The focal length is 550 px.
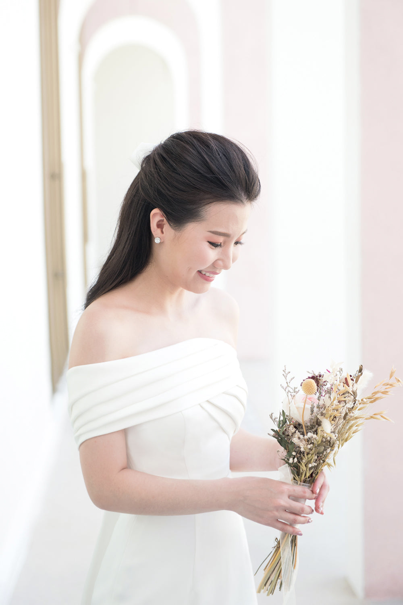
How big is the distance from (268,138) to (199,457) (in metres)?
2.97

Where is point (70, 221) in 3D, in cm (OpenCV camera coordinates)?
(-137, -85, 580)

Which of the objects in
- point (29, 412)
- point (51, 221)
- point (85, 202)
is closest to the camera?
point (29, 412)

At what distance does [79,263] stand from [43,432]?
3637 mm

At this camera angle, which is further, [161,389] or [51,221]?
[51,221]

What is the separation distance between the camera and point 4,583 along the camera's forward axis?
2.41m

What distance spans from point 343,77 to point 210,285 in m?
3.00

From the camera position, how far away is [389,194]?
6.94ft

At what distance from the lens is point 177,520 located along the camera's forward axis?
4.51 feet

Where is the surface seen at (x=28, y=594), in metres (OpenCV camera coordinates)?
(-0.77, 1.29, 2.44)

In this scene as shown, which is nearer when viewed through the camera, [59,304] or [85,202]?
[59,304]

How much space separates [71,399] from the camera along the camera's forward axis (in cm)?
127

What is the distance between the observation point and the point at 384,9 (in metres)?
2.05

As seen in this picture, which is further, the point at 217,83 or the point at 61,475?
the point at 217,83

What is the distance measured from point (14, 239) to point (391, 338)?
1934mm

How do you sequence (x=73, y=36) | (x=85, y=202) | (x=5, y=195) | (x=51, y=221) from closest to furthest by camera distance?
(x=5, y=195) → (x=51, y=221) → (x=73, y=36) → (x=85, y=202)

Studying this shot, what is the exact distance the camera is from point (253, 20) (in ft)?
20.1

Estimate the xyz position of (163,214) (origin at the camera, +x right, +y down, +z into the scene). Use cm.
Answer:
(-9, -21, 131)

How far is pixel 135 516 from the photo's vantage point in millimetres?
1380

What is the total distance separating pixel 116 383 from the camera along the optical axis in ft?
4.04

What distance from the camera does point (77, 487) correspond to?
354cm

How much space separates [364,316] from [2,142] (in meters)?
1.85

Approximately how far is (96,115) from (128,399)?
9.93 metres
